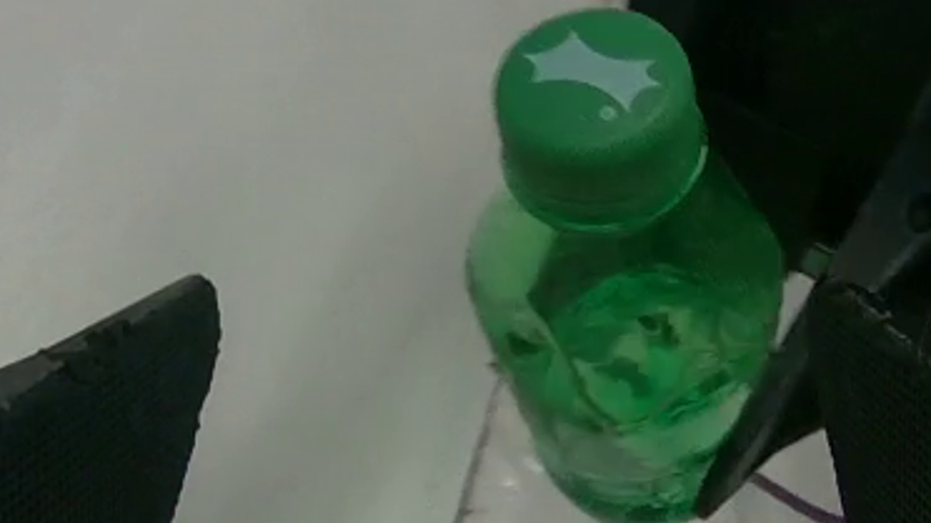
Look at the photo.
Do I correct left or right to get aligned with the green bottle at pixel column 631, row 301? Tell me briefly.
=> Pretty sure it's right.
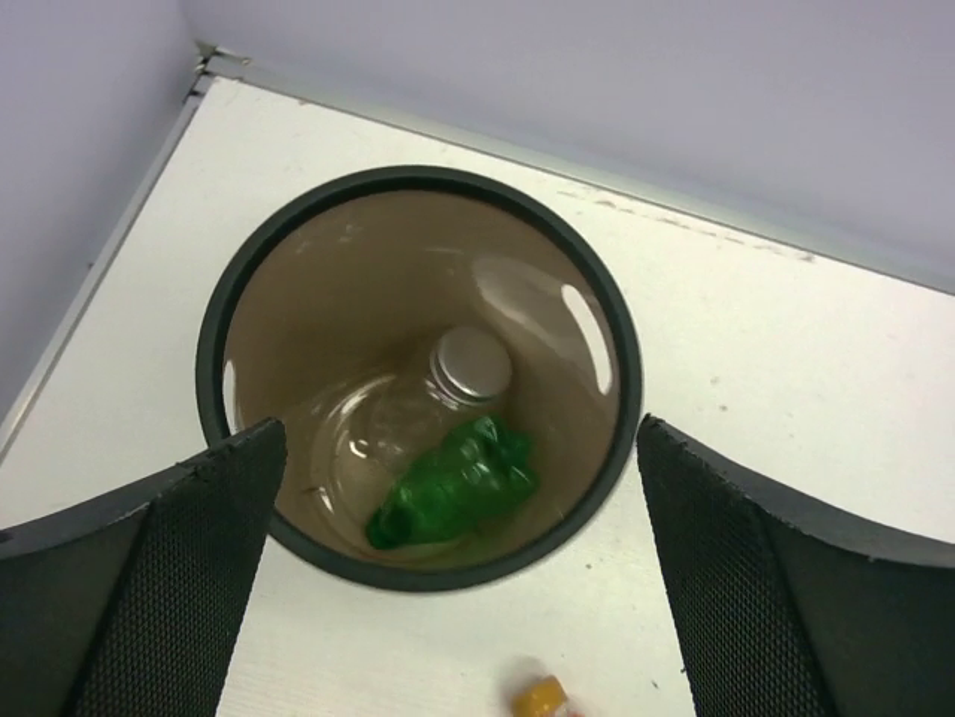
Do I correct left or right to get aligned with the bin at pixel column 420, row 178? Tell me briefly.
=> Pretty sure it's left.
